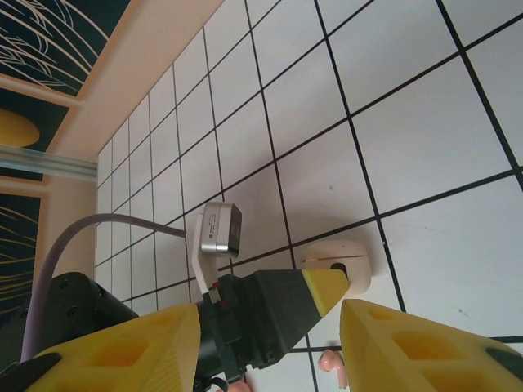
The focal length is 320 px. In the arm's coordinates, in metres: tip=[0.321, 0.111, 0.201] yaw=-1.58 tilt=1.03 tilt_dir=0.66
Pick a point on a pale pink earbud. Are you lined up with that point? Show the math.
Pale pink earbud: at (329, 361)
Going straight down, the gripper lands at: (466, 298)
Error right in the image ≈ -0.110 m
Error up in the image ≈ -0.051 m
Image right, in the arm's axes = (cos(yaw), sin(yaw)) = (cos(-1.58), sin(-1.58)) = (-0.009, -1.000)
Image up, in the arm's axes = (-sin(yaw), cos(yaw)) = (1.000, -0.009)
Move = error right * image right + error up * image up = -0.110 * (-0.009, -1.000) + (-0.051) * (1.000, -0.009) = (-0.050, 0.110) m
Goal = tip + move = (0.321, 0.111) + (-0.050, 0.110) = (0.271, 0.221) m
Distance to move = sqrt((-0.050)^2 + 0.110^2) = 0.121 m
Lined up (within 0.02 m)? 0.121 >= 0.02, so no
